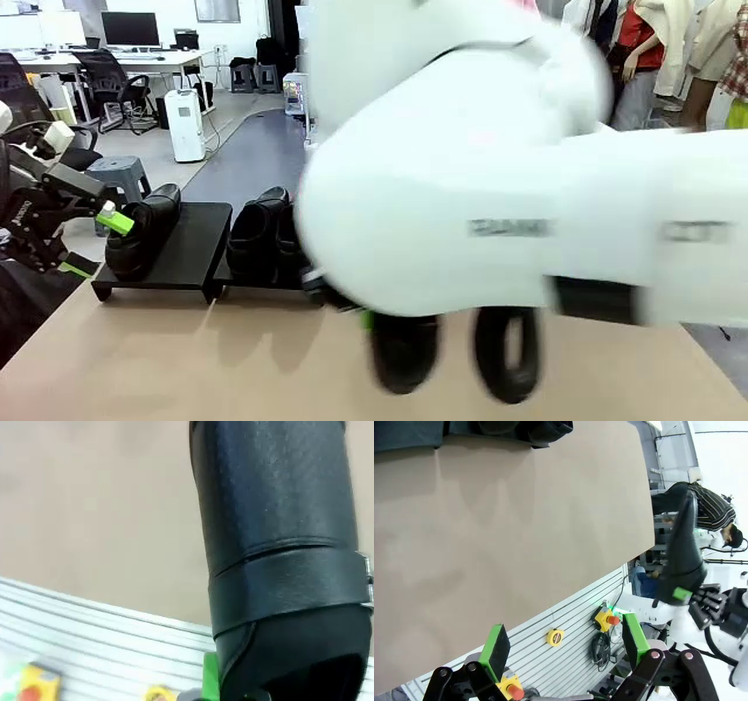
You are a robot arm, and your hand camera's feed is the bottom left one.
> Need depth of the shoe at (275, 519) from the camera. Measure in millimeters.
95 mm.
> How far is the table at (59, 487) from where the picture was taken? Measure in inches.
16.5 in.
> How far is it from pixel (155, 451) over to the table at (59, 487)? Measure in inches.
5.8 in.
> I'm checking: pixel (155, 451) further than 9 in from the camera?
Yes.
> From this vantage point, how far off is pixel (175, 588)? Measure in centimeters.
41.8 cm.
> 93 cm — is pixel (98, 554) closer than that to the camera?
Yes.
